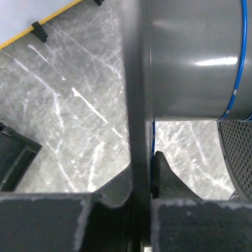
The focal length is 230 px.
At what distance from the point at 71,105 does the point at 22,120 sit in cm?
9.0

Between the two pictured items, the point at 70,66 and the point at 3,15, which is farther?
the point at 70,66

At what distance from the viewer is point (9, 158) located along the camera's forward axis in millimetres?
432

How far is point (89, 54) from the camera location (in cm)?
49.6

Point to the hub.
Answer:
(192, 57)

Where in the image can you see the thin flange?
[135,78]

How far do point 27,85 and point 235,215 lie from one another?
0.482m

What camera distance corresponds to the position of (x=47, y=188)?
1.444 ft

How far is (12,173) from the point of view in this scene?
39.3cm

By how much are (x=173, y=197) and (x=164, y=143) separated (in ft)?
1.427

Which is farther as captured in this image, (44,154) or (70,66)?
(70,66)

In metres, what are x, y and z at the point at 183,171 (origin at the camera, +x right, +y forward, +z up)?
(0.130, 0.503, -0.103)

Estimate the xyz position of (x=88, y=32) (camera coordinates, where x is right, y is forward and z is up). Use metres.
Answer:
(-0.078, 0.502, 0.200)

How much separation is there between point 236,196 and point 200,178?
10.9cm

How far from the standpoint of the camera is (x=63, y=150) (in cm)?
45.6

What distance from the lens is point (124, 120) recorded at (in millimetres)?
491

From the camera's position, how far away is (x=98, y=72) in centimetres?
49.4

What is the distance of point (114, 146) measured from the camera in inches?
18.81

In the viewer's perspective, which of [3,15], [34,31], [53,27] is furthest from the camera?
[53,27]
